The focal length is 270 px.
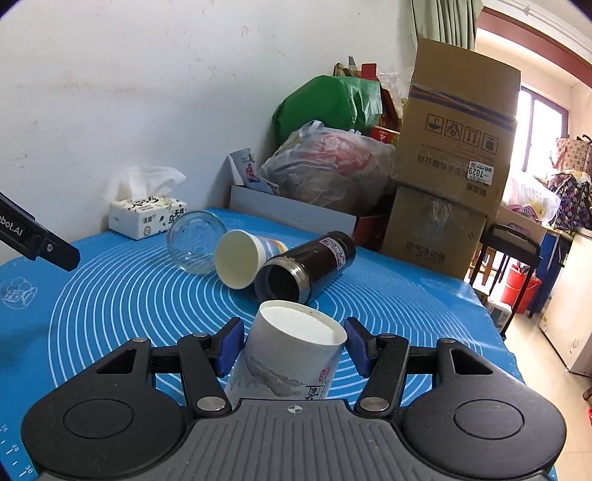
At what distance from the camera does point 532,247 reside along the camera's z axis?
21.43 inches

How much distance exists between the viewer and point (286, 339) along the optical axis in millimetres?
106

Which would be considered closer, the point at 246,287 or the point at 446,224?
the point at 246,287

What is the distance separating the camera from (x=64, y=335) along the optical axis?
18.2 centimetres

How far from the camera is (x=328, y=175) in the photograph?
70.4 cm

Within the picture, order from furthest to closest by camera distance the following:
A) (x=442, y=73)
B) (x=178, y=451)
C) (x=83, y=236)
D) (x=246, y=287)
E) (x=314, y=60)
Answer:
(x=314, y=60), (x=442, y=73), (x=83, y=236), (x=246, y=287), (x=178, y=451)

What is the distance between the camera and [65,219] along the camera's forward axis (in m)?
0.346

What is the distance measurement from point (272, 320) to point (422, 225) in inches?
24.85

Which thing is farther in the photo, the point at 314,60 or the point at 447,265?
the point at 314,60

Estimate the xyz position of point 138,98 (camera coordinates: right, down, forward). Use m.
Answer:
(-0.292, -0.303, 0.395)

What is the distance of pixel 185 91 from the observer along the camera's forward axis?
19.53 inches

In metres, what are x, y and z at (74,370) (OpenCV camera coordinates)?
(-0.173, 0.087, 0.154)

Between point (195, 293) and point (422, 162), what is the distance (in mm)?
515

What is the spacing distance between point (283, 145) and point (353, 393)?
0.792 metres

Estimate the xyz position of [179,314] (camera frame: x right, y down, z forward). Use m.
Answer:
(-0.119, 0.057, 0.268)

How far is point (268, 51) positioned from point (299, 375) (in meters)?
0.919

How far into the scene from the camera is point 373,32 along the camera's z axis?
141.0cm

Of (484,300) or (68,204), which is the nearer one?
(68,204)

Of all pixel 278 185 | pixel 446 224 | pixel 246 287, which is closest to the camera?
pixel 246 287

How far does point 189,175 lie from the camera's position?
623 mm

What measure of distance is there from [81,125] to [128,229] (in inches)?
8.06

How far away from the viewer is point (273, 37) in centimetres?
67.9

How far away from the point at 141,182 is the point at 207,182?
10.29 inches
